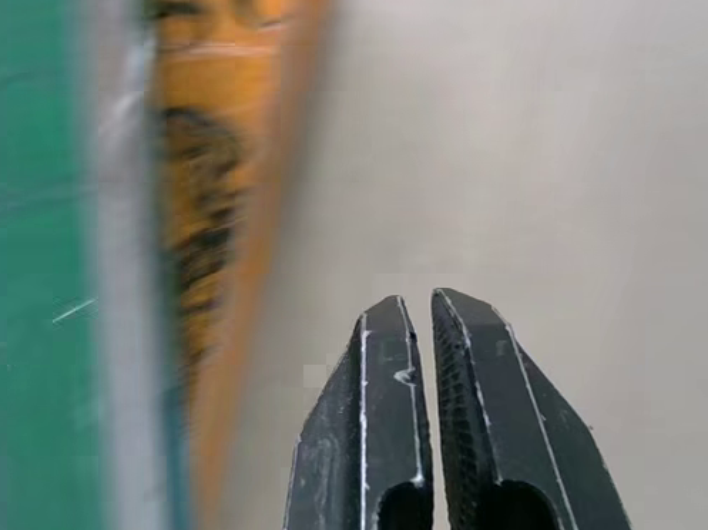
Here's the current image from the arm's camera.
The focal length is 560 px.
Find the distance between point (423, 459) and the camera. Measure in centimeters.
6.3
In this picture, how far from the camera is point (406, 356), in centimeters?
7.5
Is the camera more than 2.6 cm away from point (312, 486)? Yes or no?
yes
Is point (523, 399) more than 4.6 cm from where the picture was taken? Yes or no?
yes
